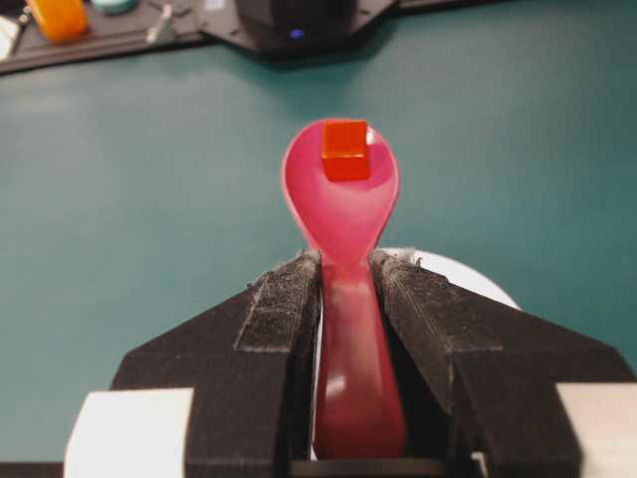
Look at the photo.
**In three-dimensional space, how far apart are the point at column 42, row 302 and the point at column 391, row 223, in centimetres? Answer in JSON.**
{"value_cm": 25.5}

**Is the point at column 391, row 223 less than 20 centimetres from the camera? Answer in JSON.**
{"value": false}

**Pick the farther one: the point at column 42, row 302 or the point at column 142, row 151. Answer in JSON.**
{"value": "point at column 142, row 151"}

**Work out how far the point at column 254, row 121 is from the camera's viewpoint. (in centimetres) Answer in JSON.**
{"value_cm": 56.5}

